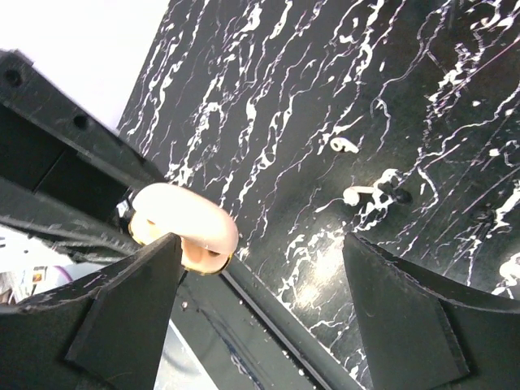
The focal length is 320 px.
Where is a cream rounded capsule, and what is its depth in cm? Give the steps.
Pixel: (166, 207)
Opposite edges: (134, 200), (232, 252)
Size in the image = sqrt((232 - 134)**2 + (252 - 200)**2) = 111 px
Actual size ~ 5.3 cm
Depth = focal length * actual size / size in the image = 320 * 5.3 / 111 = 15.3 cm
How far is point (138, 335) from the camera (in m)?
0.10
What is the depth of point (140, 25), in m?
0.61
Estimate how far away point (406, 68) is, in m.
0.33
